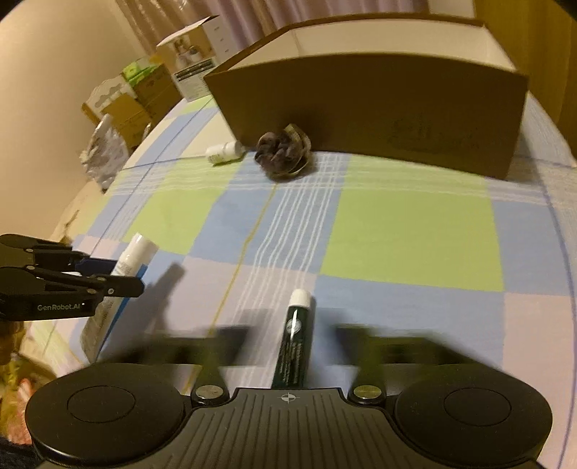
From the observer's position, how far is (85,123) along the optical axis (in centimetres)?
124.1

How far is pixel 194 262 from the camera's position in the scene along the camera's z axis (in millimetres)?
258

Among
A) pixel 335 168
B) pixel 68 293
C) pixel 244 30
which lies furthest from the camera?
pixel 244 30

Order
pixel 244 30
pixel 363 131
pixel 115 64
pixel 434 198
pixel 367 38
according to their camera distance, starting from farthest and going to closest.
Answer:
pixel 115 64
pixel 244 30
pixel 367 38
pixel 363 131
pixel 434 198

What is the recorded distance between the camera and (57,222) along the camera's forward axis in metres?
1.25

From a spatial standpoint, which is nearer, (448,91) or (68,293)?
(68,293)

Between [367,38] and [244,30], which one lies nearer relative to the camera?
[367,38]

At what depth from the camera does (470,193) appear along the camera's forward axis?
0.20 m

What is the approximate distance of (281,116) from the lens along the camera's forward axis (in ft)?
0.90

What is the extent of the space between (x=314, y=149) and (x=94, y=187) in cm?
150.1

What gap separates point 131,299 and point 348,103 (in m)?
0.30

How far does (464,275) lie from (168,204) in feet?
1.14

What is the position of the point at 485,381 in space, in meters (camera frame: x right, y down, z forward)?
(0.052, 0.035, 0.051)

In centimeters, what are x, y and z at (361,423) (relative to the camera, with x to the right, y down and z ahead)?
(1.5, 3.7, 4.7)

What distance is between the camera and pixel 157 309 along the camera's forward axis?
24.0cm

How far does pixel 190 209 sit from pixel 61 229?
1.48 meters

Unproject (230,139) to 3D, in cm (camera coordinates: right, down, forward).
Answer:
(-9.0, -17.0, 38.5)

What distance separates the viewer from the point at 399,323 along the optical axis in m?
0.17

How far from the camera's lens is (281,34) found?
35.2 cm

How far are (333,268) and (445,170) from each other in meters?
0.15

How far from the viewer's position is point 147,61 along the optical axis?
1077mm

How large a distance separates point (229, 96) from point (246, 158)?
0.294 ft
